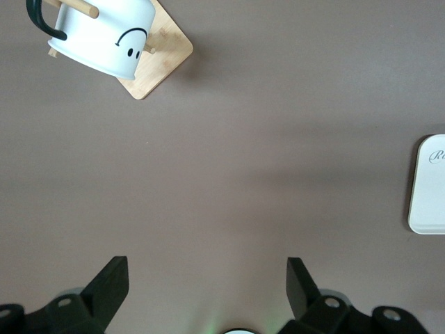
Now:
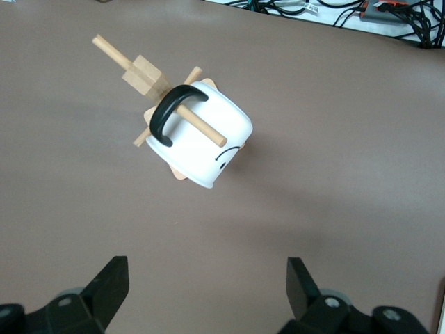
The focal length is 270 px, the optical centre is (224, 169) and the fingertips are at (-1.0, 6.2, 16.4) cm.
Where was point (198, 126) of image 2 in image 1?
[68, 3]
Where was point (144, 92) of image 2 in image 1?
out of view
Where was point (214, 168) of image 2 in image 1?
[121, 55]
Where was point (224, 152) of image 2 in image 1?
[124, 35]
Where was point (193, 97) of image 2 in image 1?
out of view
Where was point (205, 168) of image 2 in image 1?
[110, 56]
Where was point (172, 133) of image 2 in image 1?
[64, 25]
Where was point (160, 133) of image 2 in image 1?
[44, 24]
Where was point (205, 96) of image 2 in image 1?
out of view
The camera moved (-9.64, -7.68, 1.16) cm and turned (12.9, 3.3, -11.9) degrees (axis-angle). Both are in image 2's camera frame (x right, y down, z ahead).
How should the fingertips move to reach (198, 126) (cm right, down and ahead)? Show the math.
Same point in image 1: (68, 3)
Lens distortion: small
Corrected for the turn = (68, 3) rotated by (-12.9, -3.3, 11.9) degrees = (95, 47)
Disparity in x = 95 - 198 = -103 px
Pixels from centre = 95 - 224 = -129 px
Depth = (focal length * move right - pixels from centre * move ahead) / disparity = (270 * (-9.64) - (-129) * 1.16) / (-103) = (-2602.8 - (-149.64)) / (-103) = -2453.16 / (-103) = 23.8 cm
Right of the camera = (x - centre x) * depth / focal length = (198 - 224) * 23.8 / 270 = -2.3 cm
Down from the camera = (y - centre y) * depth / focal length = (126 - 169) * 23.8 / 270 = -3.8 cm
From the fingertips = (right, down, depth) - fingertips = (-2.3, -3.8, 23.8) - (-1.0, 6.2, 16.4) = (-1.3, -10.0, 7.4) cm
Between the fingers? no
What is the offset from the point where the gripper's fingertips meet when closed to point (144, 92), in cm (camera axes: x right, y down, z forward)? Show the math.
Same point in image 1: out of view, so can't triangulate
Depth by eye ~ 22.6 cm
Right of the camera = (x - centre x) * depth / focal length = (144 - 224) * 22.6 / 270 = -6.7 cm
Down from the camera = (y - centre y) * depth / focal length = (92 - 169) * 22.6 / 270 = -6.4 cm
From the fingertips = (right, down, depth) - fingertips = (-6.7, -6.4, 22.6) - (-1.0, 6.2, 16.4) = (-5.7, -12.6, 6.2) cm
Between the fingers? no
